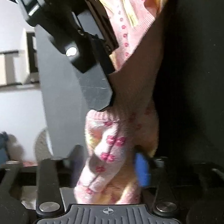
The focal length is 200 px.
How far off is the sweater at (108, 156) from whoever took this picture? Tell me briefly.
6.2 in from the camera.

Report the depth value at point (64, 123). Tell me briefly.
Its depth is about 29.4 in.

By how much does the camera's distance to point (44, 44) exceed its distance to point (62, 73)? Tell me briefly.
Estimated 5.6 in.

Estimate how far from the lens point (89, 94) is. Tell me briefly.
The depth is 5.6 in.

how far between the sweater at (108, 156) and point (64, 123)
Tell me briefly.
Just about 24.2 in.

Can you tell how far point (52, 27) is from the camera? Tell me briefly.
Close to 4.7 in.

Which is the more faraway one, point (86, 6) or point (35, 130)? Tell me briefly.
Point (35, 130), by depth.

